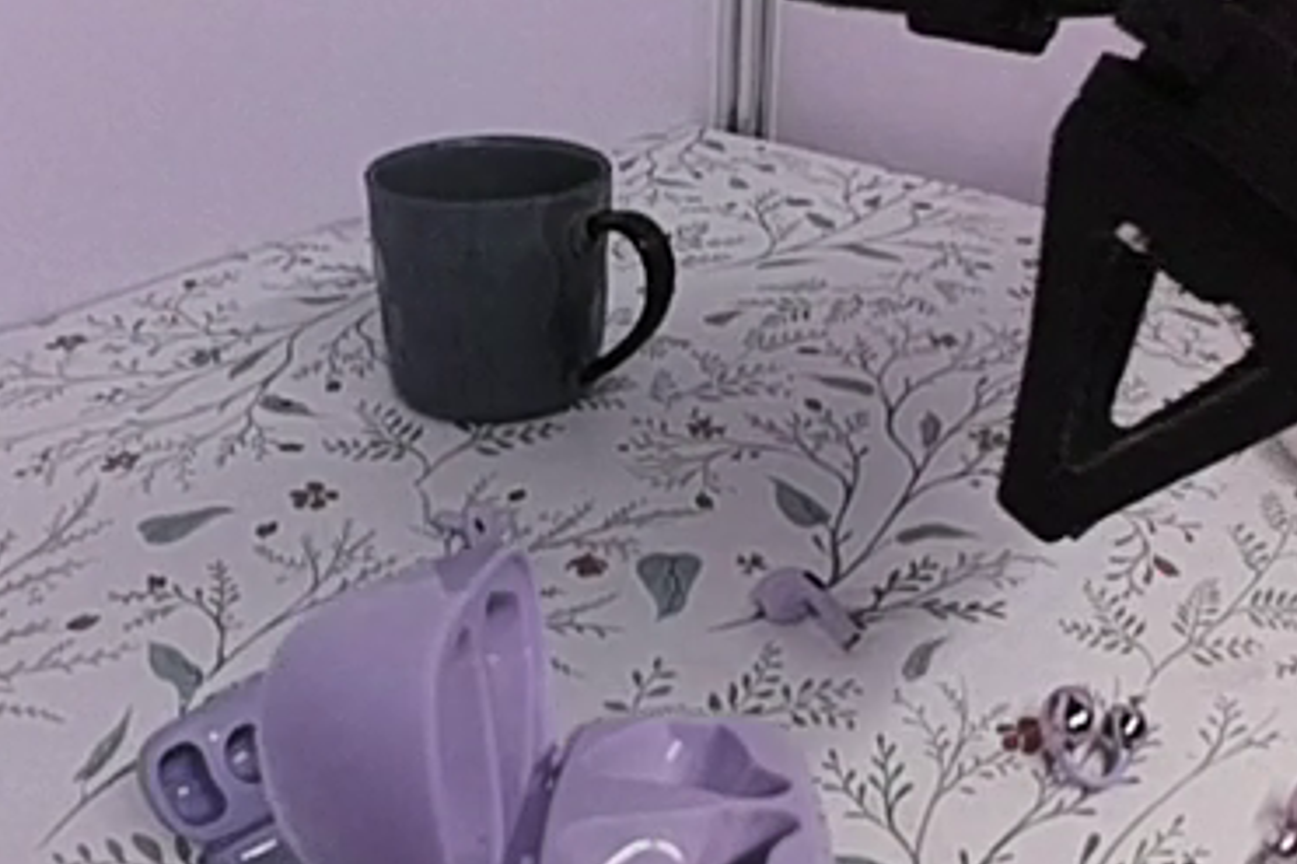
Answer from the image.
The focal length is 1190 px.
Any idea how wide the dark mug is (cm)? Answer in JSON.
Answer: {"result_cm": 10.8}
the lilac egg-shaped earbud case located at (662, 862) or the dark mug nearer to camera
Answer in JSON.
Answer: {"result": "lilac egg-shaped earbud case"}
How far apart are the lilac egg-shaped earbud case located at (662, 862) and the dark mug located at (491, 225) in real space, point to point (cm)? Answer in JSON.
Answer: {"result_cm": 33.6}
